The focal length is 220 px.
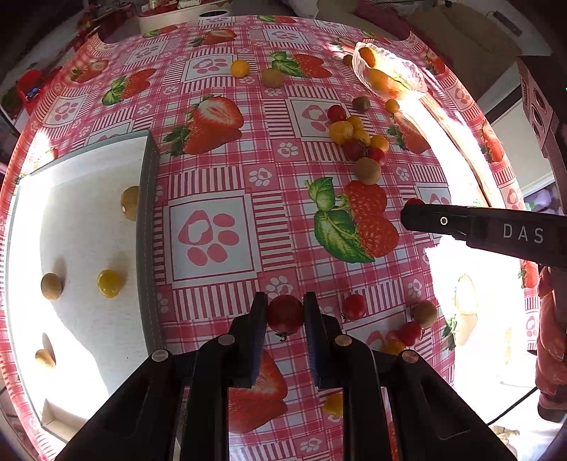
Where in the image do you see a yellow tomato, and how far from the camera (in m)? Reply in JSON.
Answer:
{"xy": [110, 283], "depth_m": 0.119}

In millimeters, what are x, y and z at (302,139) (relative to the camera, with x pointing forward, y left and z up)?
(195, -17, 99)

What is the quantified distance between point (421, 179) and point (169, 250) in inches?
10.54

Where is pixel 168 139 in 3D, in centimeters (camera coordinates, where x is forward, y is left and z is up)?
(17.4, 11.4, 9.9)

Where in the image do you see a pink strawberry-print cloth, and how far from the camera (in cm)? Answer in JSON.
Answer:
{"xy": [248, 160], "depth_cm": 18.1}

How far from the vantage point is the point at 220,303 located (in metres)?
0.148

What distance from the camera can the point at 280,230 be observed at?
0.556 feet

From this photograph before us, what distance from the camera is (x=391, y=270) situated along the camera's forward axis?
178 mm

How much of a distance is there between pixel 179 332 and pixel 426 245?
23.7 centimetres

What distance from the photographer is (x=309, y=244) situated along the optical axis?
17.0 centimetres

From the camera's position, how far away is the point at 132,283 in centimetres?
13.6

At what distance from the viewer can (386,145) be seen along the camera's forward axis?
0.193 meters

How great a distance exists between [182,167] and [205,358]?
160mm

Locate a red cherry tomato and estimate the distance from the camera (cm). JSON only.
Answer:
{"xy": [285, 315], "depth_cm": 11.2}

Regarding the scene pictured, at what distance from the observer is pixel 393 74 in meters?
0.243

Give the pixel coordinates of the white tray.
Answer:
[82, 227]

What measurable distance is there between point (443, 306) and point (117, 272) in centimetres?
30.5

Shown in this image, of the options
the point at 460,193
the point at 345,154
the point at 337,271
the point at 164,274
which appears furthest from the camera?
the point at 460,193

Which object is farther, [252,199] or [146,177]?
[252,199]

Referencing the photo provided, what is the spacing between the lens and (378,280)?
173 millimetres

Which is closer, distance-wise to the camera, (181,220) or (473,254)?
(181,220)
